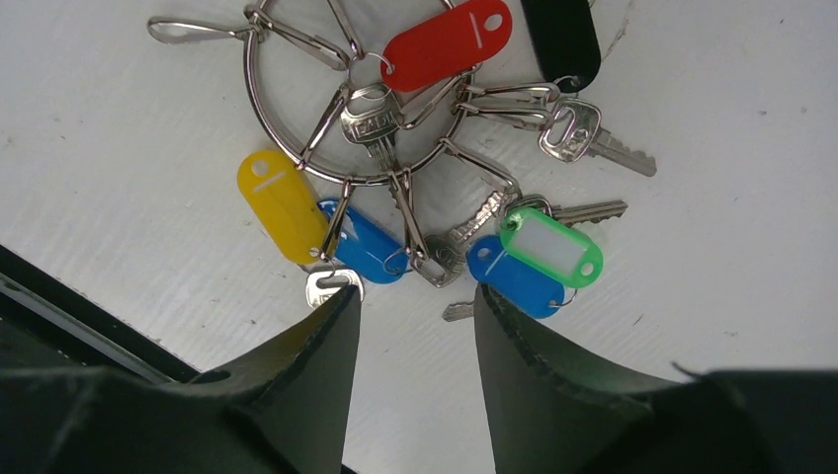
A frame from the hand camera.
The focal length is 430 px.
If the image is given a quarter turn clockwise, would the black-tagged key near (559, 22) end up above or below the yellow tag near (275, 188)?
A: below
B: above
A
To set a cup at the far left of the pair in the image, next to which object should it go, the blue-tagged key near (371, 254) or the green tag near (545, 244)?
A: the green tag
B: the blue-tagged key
B
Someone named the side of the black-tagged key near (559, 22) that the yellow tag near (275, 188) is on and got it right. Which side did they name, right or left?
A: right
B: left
B
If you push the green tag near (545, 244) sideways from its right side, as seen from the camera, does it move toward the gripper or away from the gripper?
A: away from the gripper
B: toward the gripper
B
